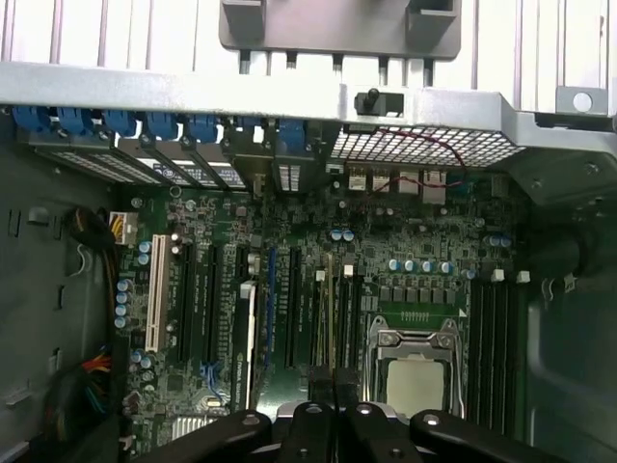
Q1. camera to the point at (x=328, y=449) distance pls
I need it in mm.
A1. Around 92 millimetres.

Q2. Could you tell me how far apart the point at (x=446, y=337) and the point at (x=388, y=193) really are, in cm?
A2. Around 12.0 centimetres.

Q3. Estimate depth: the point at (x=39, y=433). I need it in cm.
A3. Around 21.8 centimetres.

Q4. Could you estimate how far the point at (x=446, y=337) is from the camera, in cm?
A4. Around 29.5 centimetres.

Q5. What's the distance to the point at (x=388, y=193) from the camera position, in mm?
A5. Around 290 millimetres.

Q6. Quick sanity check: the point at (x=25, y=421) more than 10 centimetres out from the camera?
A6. Yes.

